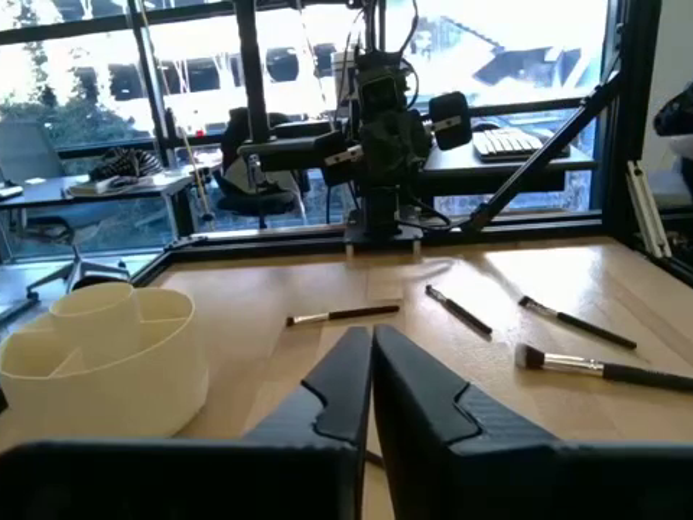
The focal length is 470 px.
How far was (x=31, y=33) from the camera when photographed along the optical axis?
9.918 feet

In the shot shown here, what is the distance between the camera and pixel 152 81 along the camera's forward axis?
3118 millimetres

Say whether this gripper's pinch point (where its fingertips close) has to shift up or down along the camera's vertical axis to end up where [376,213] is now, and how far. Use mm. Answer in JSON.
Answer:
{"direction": "up", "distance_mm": 95}

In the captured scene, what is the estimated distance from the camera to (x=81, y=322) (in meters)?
0.335

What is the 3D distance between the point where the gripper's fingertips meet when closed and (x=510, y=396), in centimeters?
31.9

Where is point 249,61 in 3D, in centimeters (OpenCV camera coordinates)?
(-23.0, -46.8, 109.6)

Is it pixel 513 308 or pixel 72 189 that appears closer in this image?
pixel 513 308

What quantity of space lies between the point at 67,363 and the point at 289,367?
19.7cm

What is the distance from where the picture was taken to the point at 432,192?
1009 mm

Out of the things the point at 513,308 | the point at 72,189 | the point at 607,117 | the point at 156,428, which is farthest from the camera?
the point at 72,189

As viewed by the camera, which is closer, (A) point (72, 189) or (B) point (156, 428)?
(B) point (156, 428)

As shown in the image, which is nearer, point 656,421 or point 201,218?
point 656,421

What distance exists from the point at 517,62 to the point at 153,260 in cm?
282.9

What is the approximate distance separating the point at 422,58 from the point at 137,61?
6.153 feet

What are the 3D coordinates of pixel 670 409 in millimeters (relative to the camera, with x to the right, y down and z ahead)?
(242, 112, 354)

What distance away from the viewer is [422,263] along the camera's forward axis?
2.254 feet

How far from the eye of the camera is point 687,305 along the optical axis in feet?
1.647

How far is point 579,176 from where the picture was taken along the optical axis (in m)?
0.948

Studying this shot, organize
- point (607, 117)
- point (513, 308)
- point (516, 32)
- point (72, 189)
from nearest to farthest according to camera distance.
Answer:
point (513, 308) < point (607, 117) < point (72, 189) < point (516, 32)

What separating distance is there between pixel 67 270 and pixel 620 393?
342.5cm

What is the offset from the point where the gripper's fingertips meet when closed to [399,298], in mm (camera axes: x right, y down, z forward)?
(59, 27, 472)

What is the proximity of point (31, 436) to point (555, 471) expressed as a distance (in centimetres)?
39.8

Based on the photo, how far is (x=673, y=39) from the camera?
27.03 inches

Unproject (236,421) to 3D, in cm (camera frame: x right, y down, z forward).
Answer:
(-9.2, 13.5, 38.6)

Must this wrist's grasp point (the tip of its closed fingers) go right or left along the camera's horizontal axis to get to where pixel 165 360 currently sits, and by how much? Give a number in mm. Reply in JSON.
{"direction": "left", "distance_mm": 137}

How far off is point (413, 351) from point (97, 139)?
3741 mm

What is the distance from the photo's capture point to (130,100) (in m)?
3.167
